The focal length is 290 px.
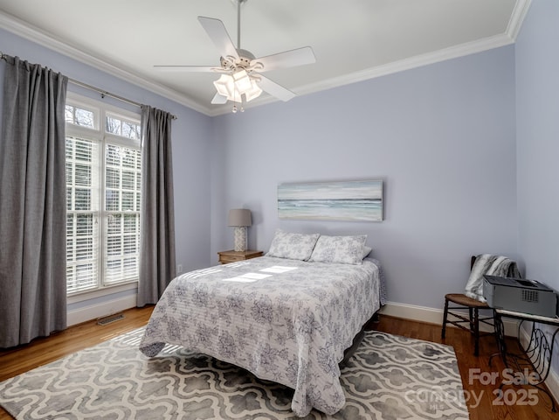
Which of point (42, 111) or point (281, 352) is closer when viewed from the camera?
point (281, 352)

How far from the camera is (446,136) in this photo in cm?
311

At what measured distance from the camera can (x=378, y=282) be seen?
3160 mm

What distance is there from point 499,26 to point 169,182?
402 centimetres

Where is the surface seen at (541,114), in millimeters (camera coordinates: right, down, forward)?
(1988, -727, 2211)

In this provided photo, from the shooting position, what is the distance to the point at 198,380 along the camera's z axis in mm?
2105

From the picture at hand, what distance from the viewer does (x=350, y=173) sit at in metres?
3.66

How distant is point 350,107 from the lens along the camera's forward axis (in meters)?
3.68

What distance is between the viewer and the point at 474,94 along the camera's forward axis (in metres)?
2.99

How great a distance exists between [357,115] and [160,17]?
7.70ft

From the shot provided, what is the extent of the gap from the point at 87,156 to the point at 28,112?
0.68 meters

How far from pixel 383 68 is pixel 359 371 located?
3.19 m

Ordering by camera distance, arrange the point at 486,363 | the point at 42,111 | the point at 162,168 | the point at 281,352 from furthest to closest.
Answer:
1. the point at 162,168
2. the point at 42,111
3. the point at 486,363
4. the point at 281,352

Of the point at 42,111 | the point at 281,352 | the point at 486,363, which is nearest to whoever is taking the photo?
the point at 281,352

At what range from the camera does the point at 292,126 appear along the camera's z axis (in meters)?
4.12

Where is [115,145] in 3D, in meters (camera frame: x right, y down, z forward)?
(-2.01, -0.79, 3.57)

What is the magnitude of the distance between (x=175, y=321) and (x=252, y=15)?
2.65m

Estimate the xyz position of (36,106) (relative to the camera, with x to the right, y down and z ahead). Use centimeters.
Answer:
(-230, -98, 275)

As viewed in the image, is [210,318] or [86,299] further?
[86,299]

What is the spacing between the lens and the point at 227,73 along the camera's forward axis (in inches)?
90.7

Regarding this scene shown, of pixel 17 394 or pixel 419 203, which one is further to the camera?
pixel 419 203

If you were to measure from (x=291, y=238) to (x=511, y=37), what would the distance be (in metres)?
3.02

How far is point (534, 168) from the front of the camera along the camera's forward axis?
234 centimetres
